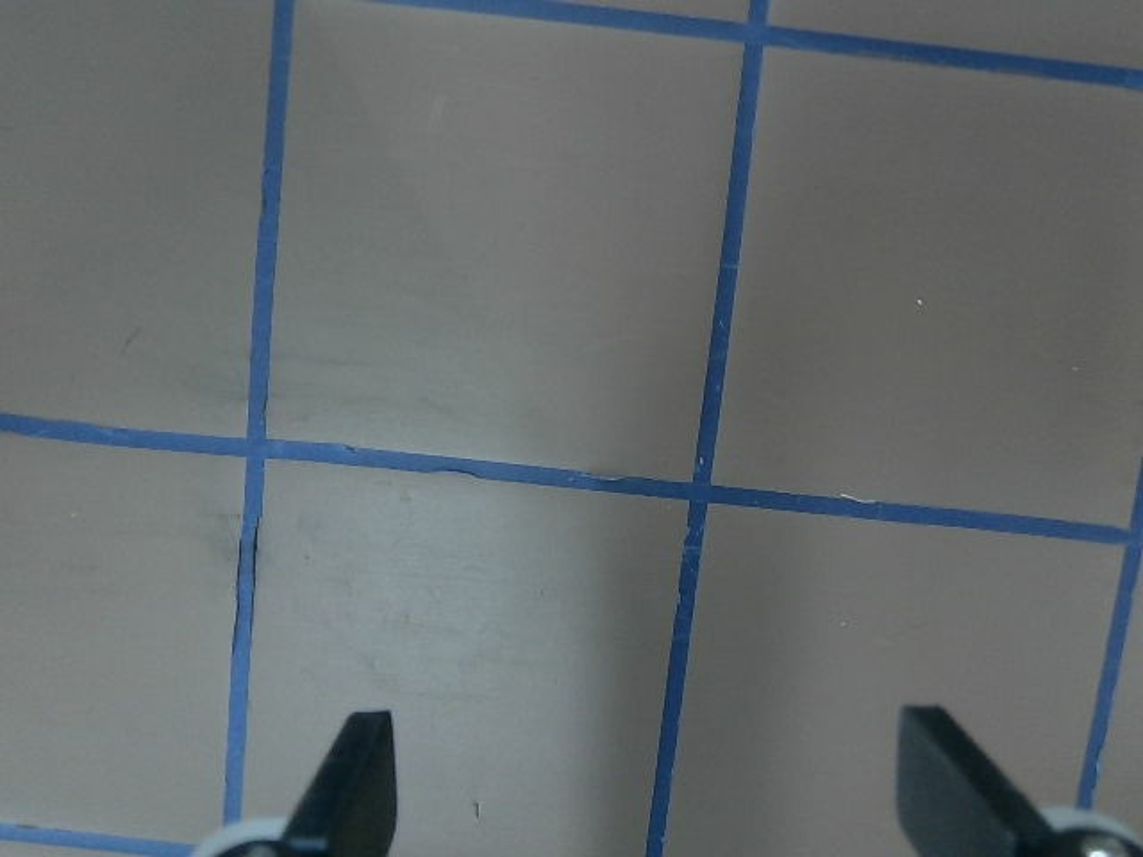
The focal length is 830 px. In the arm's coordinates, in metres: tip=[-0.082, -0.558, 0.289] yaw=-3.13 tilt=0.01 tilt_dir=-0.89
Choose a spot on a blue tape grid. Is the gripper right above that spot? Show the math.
Blue tape grid: pixel (752, 34)
Where the gripper would land: (602, 484)
Error right in the image ≈ 0.078 m
Error up in the image ≈ 0.232 m
Image right, in the arm's axes = (cos(yaw), sin(yaw)) = (cos(-3.13), sin(-3.13)) = (-1.000, -0.012)
Image up, in the arm's axes = (-sin(yaw), cos(yaw)) = (0.012, -1.000)
Move = error right × image right + error up × image up = 0.078 × (-1.000, -0.012) + 0.232 × (0.012, -1.000) = (-0.075, -0.233) m
Goal = tip + move = (-0.082, -0.558) + (-0.075, -0.233) = (-0.157, -0.791) m
Length of the move = √((-0.075)² + (-0.233)²) = 0.245 m
Lined up (within 0.02 m)? 0.245 ≥ 0.02, so no
